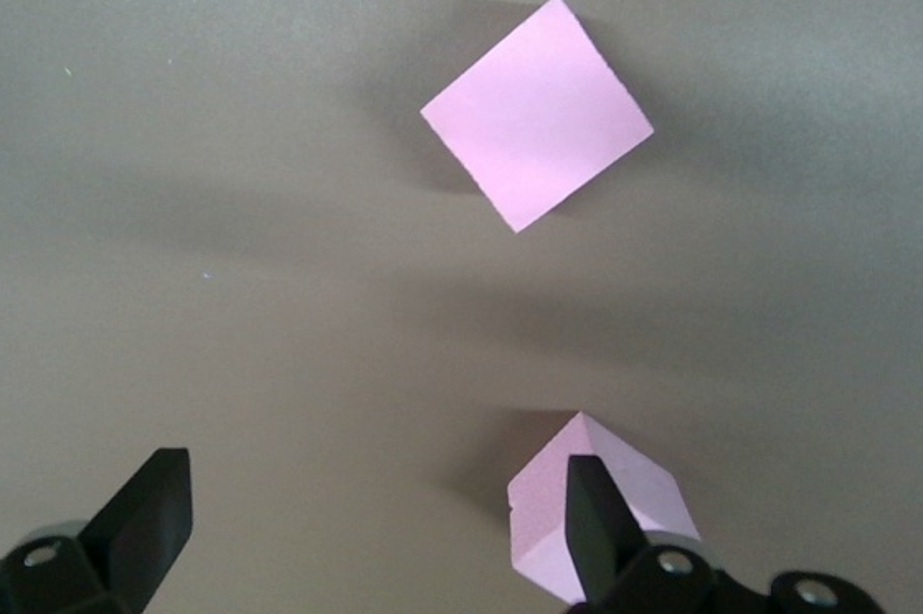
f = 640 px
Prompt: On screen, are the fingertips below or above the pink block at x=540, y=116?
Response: below

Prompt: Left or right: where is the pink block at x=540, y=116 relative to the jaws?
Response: right

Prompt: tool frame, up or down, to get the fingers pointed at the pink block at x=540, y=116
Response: up

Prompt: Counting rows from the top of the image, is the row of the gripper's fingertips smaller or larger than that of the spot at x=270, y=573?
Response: smaller

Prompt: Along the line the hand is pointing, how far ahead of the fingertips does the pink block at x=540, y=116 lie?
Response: 74 mm

